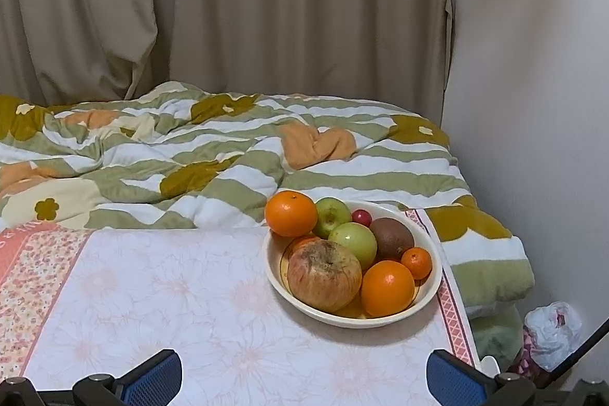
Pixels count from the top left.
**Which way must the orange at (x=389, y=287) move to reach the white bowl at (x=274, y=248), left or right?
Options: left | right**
left

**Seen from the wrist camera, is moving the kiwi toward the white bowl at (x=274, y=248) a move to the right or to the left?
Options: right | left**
left

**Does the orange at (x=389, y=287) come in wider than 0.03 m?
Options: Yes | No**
Yes

